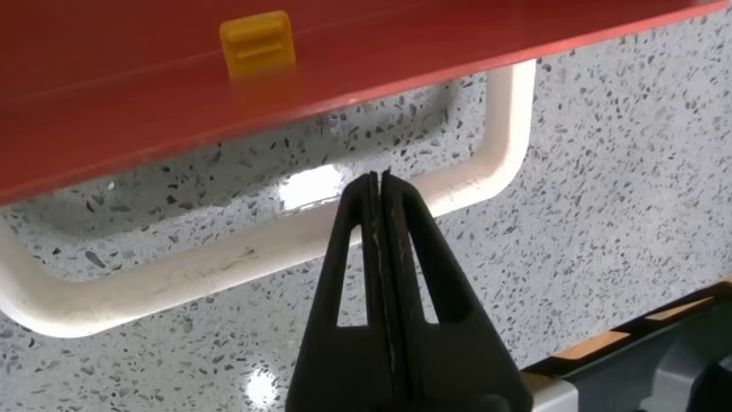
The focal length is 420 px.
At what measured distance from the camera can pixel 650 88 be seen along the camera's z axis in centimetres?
19.2

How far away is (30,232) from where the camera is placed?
0.403ft

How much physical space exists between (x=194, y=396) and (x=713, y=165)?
0.283 metres

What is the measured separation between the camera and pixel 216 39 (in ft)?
0.393

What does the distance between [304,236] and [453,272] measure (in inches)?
2.64

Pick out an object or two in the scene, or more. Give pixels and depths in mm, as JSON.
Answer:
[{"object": "white handle", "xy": [128, 296], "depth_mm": 131}]

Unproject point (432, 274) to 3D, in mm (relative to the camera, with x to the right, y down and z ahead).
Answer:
(15, 16, 99)

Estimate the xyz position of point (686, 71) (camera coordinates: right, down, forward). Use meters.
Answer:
(0.142, -0.060, 0.195)

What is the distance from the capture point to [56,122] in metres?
0.097

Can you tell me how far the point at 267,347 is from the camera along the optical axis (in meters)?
0.178

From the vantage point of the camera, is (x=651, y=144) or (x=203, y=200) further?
(x=651, y=144)

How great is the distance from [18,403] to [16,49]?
12.6 cm

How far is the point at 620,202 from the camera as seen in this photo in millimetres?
219

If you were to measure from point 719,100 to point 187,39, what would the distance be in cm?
24.0

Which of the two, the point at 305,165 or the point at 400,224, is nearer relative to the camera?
the point at 400,224

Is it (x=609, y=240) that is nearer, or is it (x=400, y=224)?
(x=400, y=224)

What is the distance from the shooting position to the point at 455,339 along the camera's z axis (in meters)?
0.079

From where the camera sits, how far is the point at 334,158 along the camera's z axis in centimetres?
15.0
